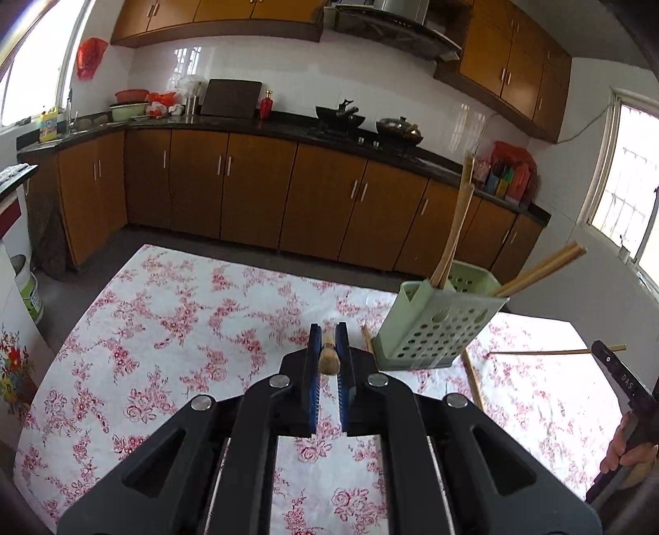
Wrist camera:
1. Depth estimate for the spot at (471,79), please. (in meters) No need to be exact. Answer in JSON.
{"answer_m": 1.08}
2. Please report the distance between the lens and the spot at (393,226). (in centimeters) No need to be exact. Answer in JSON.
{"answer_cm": 145}
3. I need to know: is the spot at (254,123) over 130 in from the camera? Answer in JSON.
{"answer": false}
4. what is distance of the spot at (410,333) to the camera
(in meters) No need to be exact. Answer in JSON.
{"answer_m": 0.26}
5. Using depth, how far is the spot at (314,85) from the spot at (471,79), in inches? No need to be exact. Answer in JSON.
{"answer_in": 42}
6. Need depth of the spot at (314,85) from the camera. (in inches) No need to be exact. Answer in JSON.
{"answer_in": 56}
